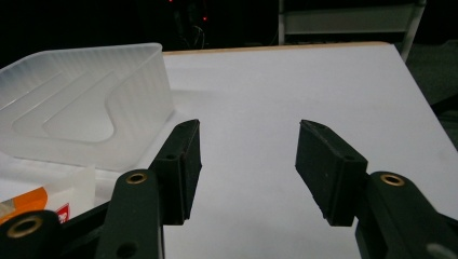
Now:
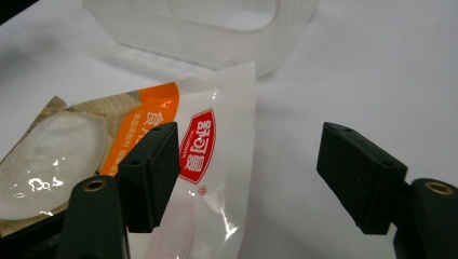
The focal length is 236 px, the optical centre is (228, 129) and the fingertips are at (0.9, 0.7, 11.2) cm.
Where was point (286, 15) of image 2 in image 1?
[129, 125]
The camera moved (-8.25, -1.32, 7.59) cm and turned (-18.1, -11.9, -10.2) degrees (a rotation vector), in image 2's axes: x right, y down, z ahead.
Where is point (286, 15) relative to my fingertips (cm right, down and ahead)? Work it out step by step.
Match in image 1: (129, 125)
Lens distortion: small
With the camera's turn undone = (129, 125) rotated by (18.1, 11.9, 10.2) degrees = (187, 37)
Disparity in x = 187 - 286 = -99 px
Pixels from centre = 187 - 228 = -41 px
Depth = (focal length × move right - pixels from centre × move ahead) / disparity = (236 × (-8.25) - (-41) × 7.59) / (-99) = (-1947 - (-311.19)) / (-99) = -1635.81 / (-99) = 16.5 cm
Right of the camera = (x - centre x) × depth / focal length = (286 - 228) × 16.5 / 236 = 4.1 cm
Down from the camera = (y - centre y) × depth / focal length = (15 - 129) × 16.5 / 236 = -8.0 cm
Offset = (right, down, depth) - fingertips = (4.1, -8.0, 16.5) - (0.9, 0.7, 11.2) = (3.2, -8.7, 5.3) cm
If I closed now, would that point be between the fingertips? no
